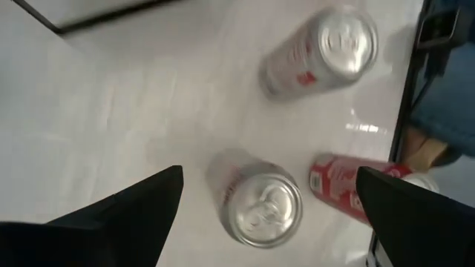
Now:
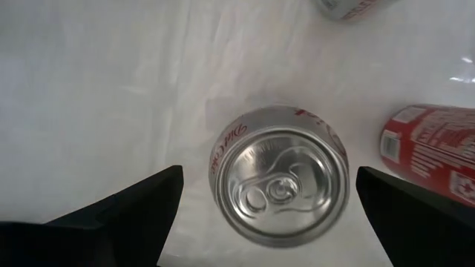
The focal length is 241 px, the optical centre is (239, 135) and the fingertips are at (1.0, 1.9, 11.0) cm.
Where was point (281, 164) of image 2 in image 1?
[267, 196]
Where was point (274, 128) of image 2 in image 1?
[262, 175]
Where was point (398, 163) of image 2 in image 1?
[322, 193]
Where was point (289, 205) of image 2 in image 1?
[273, 220]
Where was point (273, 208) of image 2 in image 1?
[264, 223]
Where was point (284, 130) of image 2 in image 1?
[267, 176]
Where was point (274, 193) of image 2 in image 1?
[264, 214]
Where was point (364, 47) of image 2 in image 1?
[295, 117]
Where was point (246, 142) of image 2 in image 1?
[247, 185]
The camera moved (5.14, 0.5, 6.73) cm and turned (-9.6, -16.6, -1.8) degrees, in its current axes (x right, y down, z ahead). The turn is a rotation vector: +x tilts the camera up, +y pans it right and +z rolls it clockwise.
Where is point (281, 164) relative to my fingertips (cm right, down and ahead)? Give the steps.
Same point in image 1: (267, 196)
Lens distortion: small
Corrected for the turn = (267, 196) rotated by (9.6, 16.6, 1.8) degrees = (339, 159)
Disparity in x = 339 - 281 = 58 px
Pixels from centre = 339 - 239 = 100 px
Depth = (focal length * move right - pixels from centre * move ahead) / disparity = (241 * 5.14 - 100 * 6.73) / 58 = (1238.74 - 673) / 58 = 565.74 / 58 = 9.8 cm
Right of the camera = (x - centre x) * depth / focal length = (281 - 239) * 9.8 / 241 = 1.7 cm
Down from the camera = (y - centre y) * depth / focal length = (164 - 135) * 9.8 / 241 = 1.2 cm
Offset = (right, down, depth) - fingertips = (1.7, 1.2, 9.8) - (1.0, 1.9, 11.0) = (0.7, -0.7, -1.2) cm
Is that point where the fingertips would close? maybe
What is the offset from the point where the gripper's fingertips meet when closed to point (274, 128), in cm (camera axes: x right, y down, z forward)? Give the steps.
Same point in image 1: (262, 175)
Lens distortion: small
Corrected for the turn = (262, 175) rotated by (9.6, 16.6, 1.8) degrees = (335, 137)
Disparity in x = 335 - 274 = 61 px
Pixels from centre = 335 - 239 = 96 px
Depth = (focal length * move right - pixels from centre * move ahead) / disparity = (241 * 5.14 - 96 * 6.73) / 61 = (1238.74 - 646.08) / 61 = 592.66 / 61 = 9.7 cm
Right of the camera = (x - centre x) * depth / focal length = (274 - 239) * 9.7 / 241 = 1.4 cm
Down from the camera = (y - centre y) * depth / focal length = (128 - 135) * 9.7 / 241 = -0.3 cm
Offset = (right, down, depth) - fingertips = (1.4, -0.3, 9.7) - (1.0, 1.9, 11.0) = (0.4, -2.2, -1.3) cm
Is that point where the fingertips would close? no
